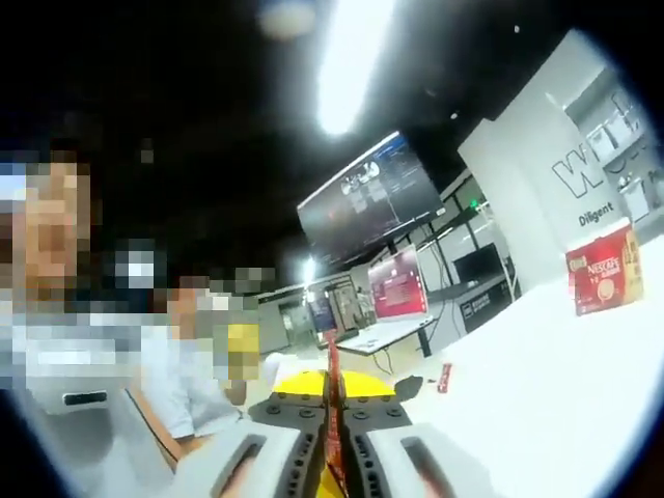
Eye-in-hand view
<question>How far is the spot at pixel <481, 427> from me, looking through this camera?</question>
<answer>Roughly 19.8 centimetres from the viewpoint.</answer>
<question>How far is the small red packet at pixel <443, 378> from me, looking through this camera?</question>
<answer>Roughly 42.5 centimetres from the viewpoint.</answer>
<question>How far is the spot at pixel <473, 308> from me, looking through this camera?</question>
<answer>Roughly 199.3 centimetres from the viewpoint.</answer>
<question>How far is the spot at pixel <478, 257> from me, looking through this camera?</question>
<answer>Roughly 288.8 centimetres from the viewpoint.</answer>
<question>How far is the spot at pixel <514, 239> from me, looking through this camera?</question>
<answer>Roughly 195.7 centimetres from the viewpoint.</answer>
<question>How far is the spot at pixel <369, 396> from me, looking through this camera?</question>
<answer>Roughly 7.8 centimetres from the viewpoint.</answer>
